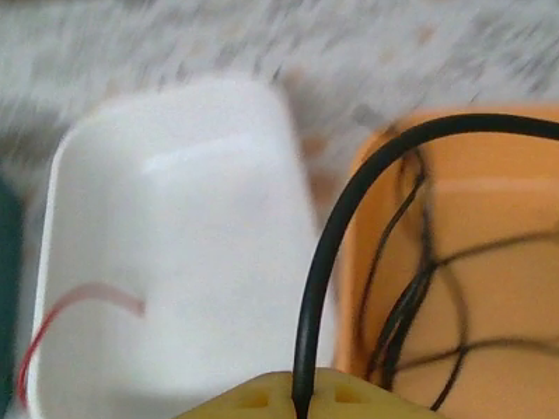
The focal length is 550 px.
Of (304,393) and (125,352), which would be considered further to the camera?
(125,352)

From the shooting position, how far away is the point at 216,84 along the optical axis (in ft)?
1.276

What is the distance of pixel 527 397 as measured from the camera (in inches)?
11.39

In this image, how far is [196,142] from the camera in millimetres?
425

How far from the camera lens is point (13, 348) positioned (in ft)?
1.209

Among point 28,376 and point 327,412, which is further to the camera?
point 28,376

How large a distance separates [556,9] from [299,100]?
22.9 cm

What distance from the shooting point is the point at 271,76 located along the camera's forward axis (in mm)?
470

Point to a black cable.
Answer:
[324,264]

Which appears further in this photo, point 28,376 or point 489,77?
point 489,77

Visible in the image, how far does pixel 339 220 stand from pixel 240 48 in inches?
17.09

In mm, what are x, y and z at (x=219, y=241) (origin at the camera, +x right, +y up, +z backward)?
(-42, -22, -385)

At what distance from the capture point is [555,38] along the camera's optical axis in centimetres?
42.5

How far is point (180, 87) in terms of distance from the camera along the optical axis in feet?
1.295

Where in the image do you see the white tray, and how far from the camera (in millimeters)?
(178, 222), 401 millimeters

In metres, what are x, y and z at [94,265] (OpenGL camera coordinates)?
(-0.125, -0.038, -0.372)

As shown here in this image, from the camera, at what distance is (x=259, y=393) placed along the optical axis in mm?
83

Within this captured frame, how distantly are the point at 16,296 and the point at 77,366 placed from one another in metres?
0.108

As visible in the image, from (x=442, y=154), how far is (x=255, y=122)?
0.139 meters
